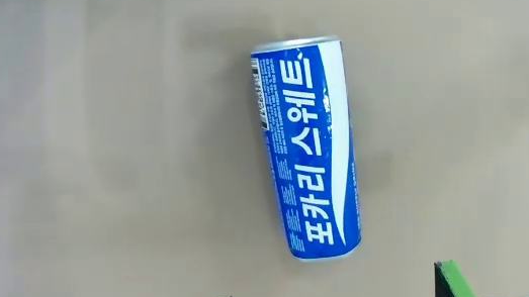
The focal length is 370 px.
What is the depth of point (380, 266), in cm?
30.2
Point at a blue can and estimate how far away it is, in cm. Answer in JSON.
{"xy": [298, 74], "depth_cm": 18.3}
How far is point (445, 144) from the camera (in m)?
0.281
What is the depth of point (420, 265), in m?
0.314
